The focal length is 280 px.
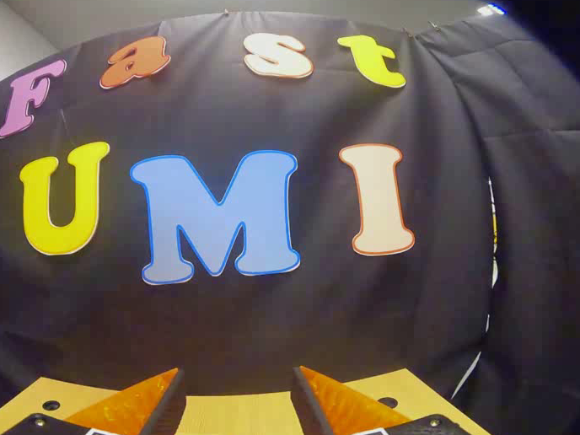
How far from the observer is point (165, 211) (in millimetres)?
557

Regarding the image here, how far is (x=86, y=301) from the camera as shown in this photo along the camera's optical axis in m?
0.493

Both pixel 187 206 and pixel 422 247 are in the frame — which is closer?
pixel 187 206

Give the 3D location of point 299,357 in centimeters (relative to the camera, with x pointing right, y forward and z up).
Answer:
(3.8, 58.4, -38.6)

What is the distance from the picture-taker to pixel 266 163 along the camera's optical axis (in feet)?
2.006

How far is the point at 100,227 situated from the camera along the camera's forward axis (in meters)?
0.523

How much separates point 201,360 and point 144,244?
34.8cm

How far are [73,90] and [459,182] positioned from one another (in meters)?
1.183

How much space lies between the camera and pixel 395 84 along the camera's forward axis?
0.730 meters

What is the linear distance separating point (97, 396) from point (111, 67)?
3.628ft

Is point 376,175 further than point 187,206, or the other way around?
point 376,175

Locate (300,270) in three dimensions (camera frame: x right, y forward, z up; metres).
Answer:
(0.026, 0.604, -0.134)

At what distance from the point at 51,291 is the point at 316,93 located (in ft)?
3.042

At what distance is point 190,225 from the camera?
0.565 meters

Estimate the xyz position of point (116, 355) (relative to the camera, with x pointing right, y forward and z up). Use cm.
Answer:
(-42.7, 49.1, -38.6)

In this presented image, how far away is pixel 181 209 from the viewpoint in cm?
56.4

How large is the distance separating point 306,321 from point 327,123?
55.5cm

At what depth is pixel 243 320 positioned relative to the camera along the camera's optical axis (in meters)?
0.568

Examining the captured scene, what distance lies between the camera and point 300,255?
608 millimetres

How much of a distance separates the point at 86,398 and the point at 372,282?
0.799 meters

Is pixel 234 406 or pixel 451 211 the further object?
pixel 451 211
